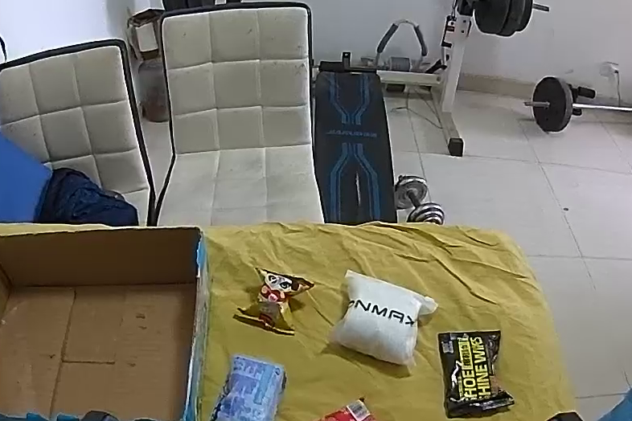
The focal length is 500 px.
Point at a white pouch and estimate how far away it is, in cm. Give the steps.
Position in the image: (379, 328)
Edge pixels: (367, 355), (393, 283)
Size in the image = sqrt((393 - 367)**2 + (355 - 283)**2) = 77 px
Physical size ~ 9.7 cm
Distance from the camera = focal length * physical size / size in the image = 500 * 9.7 / 77 = 63.0 cm
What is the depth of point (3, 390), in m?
0.527
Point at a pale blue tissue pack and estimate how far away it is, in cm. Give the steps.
Position in the image: (248, 397)
Edge pixels: (222, 390), (278, 408)
Size in the image = sqrt((278 - 222)**2 + (408 - 390)**2) = 59 px
Physical size ~ 6.6 cm
Distance from the camera = focal length * physical size / size in the image = 500 * 6.6 / 59 = 55.9 cm
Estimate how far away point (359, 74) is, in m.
2.020
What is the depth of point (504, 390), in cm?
56.4
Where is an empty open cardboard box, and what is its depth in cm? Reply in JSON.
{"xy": [78, 340], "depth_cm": 58.1}
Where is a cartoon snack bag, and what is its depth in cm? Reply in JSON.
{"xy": [275, 296], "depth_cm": 60.6}
